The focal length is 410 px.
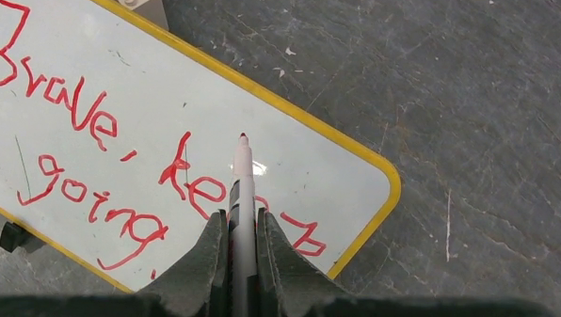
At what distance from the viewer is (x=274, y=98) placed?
22.9 centimetres

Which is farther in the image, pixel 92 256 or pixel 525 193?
pixel 525 193

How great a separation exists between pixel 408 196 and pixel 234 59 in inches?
8.52

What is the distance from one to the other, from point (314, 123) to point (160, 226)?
138 mm

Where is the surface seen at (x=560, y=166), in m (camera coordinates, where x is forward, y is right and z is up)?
(0.431, 0.283, -0.008)

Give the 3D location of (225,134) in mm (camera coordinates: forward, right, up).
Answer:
(246, -34, 14)

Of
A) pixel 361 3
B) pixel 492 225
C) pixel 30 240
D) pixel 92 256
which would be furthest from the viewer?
pixel 361 3

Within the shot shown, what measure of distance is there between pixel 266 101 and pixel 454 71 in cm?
28.7

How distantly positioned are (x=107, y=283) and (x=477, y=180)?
36.5 centimetres

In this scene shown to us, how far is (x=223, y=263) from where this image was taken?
0.322ft

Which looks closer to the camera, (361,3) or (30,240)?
(30,240)

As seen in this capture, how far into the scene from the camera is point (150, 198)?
27.9 cm

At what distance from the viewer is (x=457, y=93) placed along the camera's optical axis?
1.426 feet

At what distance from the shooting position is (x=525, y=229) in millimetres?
410

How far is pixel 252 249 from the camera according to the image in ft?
0.405

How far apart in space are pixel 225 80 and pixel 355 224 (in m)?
0.115

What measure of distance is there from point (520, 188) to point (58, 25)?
1.408 ft

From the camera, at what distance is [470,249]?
1.306 feet

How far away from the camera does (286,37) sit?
423 millimetres

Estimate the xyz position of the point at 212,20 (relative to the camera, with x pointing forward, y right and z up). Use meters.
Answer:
(0.416, -0.070, 0.141)

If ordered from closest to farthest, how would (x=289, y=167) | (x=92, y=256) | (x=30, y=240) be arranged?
1. (x=289, y=167)
2. (x=92, y=256)
3. (x=30, y=240)

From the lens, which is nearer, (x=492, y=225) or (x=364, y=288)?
(x=364, y=288)

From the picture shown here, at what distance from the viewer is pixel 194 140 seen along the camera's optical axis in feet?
0.826
